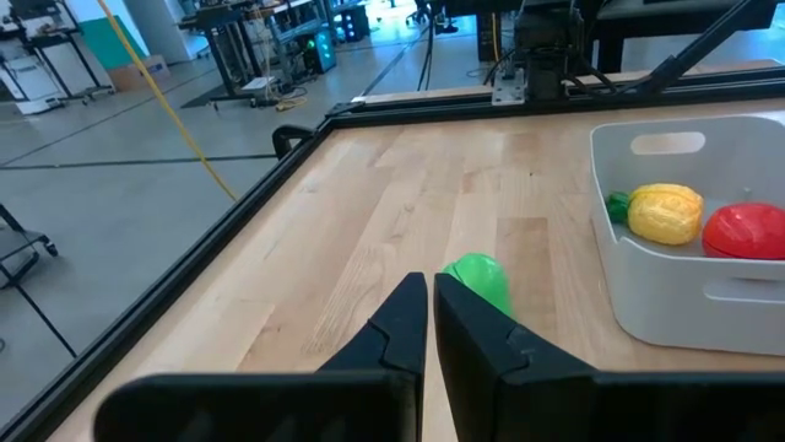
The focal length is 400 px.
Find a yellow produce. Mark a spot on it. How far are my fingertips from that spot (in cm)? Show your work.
Where the fingertips would meet: pixel (432, 294), depth ≈ 11.0 cm
Yellow produce: pixel (660, 210), depth ≈ 31.5 cm
Forward = object depth − fingertip depth = 31.5 − 11.0 = 20.5 cm
Right of the fingertips ≈ 20.2 cm
Down from the fingertips ≈ -3.0 cm
Total distance = √(forward² + right² + down²) = √(20.5² + 20.2² + (-3.0)²) = 28.9 cm
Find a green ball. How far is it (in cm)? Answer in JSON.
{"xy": [478, 270], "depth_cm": 28.3}
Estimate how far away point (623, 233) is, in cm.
34.8
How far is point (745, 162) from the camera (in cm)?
33.6
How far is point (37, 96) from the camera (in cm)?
500.8
